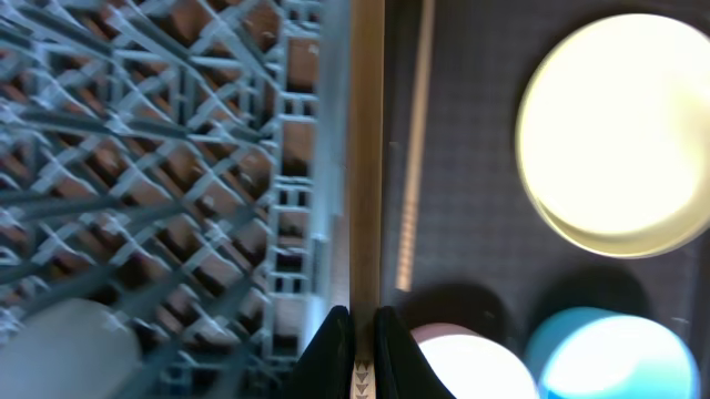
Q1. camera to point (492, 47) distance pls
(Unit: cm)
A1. 27.9

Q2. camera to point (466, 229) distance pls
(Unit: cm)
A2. 29.3

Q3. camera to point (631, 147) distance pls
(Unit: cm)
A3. 29.3

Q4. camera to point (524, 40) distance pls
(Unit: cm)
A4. 28.0

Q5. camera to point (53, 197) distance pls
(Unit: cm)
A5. 27.0

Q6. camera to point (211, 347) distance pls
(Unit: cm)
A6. 28.3

